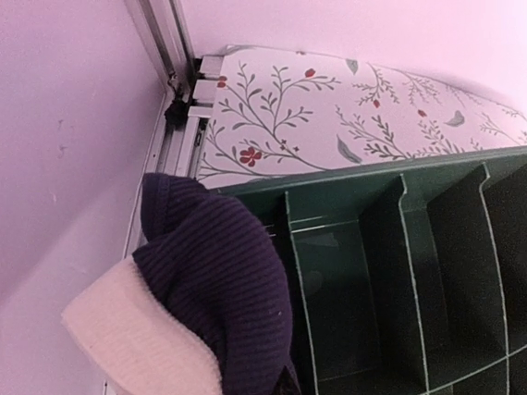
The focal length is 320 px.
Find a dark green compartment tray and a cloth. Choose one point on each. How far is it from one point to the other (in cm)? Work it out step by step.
Dark green compartment tray: at (406, 254), depth ≈ 14.3 cm
Cloth: at (209, 263), depth ≈ 8.7 cm
Offset across the image ≈ 9.5 cm
Depth offset = 14.3 - 8.7 = 5.6 cm
Distance = sqrt(offset across the image^2 + depth offset^2) = sqrt(9.5^2 + 5.6^2) = 11.0 cm
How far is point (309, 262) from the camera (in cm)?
20.4
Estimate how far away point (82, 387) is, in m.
0.20
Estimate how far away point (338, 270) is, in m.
0.20
